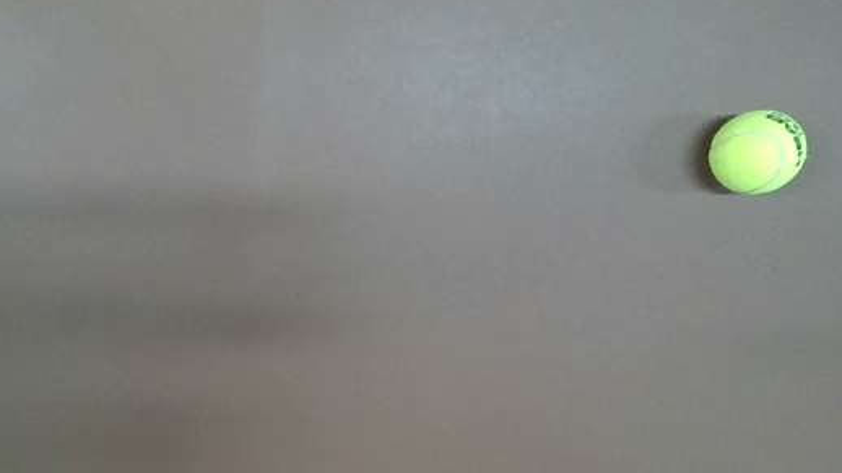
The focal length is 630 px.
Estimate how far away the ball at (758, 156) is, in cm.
49.0
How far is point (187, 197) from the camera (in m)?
0.559
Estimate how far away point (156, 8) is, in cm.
51.9
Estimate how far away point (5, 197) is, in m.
0.563
